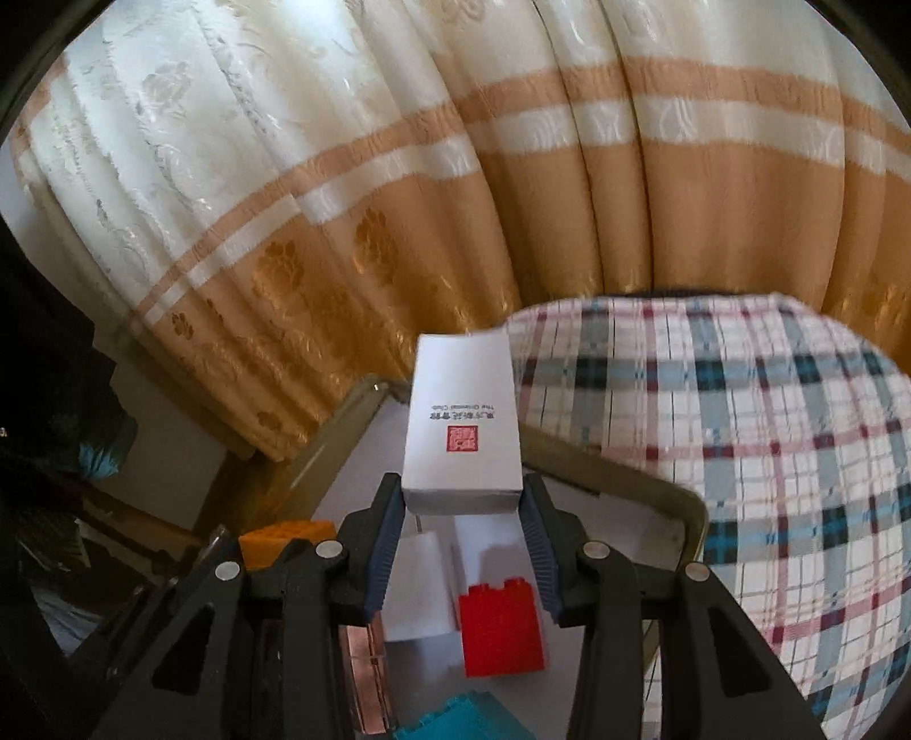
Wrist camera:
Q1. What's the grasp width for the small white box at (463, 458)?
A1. Approximately 4.1 centimeters.

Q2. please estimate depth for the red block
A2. Approximately 11.3 centimeters.

